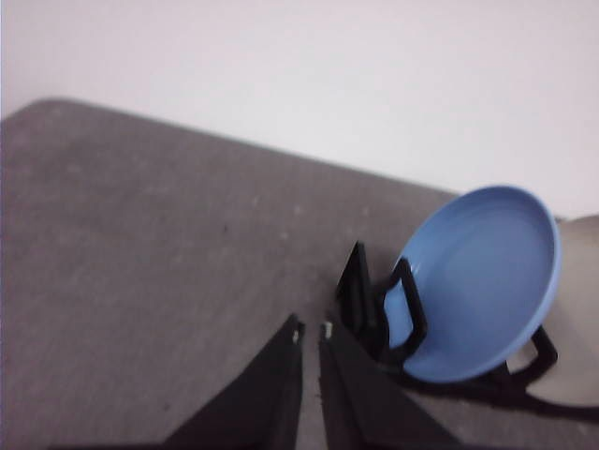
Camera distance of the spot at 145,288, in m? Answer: 0.429
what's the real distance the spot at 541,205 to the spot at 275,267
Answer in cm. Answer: 28.7
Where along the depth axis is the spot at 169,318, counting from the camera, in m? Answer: 0.407
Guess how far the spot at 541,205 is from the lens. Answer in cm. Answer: 35.6
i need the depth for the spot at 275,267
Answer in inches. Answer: 20.0
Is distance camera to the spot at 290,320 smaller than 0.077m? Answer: Nope.
